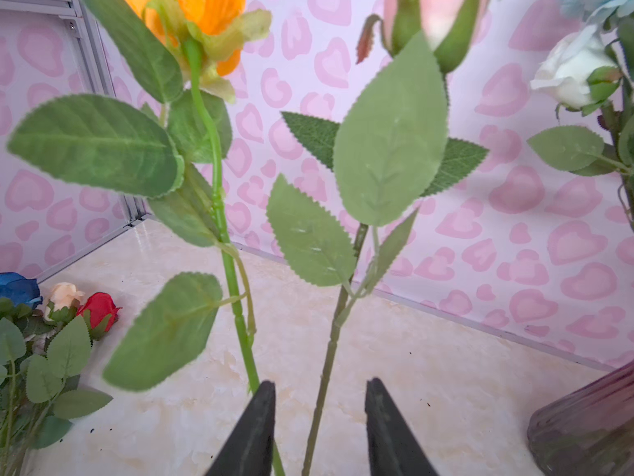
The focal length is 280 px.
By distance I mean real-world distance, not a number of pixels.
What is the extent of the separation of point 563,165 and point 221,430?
451 mm

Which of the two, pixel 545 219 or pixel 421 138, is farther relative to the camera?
pixel 545 219

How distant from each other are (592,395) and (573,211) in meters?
0.239

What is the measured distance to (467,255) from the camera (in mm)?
495

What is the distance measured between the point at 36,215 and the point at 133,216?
0.616ft

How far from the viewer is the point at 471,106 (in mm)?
393

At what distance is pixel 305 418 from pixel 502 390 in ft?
1.014

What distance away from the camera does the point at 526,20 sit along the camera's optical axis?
335mm

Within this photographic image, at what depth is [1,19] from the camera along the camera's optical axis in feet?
1.403

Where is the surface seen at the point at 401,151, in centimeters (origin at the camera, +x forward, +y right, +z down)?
(8.7, 2.7, -2.6)

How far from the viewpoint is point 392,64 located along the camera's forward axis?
0.257 feet

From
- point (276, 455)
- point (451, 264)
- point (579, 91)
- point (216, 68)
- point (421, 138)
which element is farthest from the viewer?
point (451, 264)

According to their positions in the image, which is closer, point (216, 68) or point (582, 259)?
point (216, 68)

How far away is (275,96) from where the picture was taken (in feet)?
1.567

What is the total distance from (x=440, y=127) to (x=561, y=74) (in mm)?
228

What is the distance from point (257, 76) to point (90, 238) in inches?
20.71

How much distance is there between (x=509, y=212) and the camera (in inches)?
17.30

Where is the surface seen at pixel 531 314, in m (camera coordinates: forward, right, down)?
(0.508, 0.397, 0.132)

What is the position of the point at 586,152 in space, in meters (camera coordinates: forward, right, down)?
(0.232, 0.229, -0.068)

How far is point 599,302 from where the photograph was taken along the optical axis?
45.7 cm

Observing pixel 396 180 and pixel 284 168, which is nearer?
pixel 396 180

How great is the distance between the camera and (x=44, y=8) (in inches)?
17.56

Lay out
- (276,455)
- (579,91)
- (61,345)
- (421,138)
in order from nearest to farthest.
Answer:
1. (421,138)
2. (579,91)
3. (276,455)
4. (61,345)
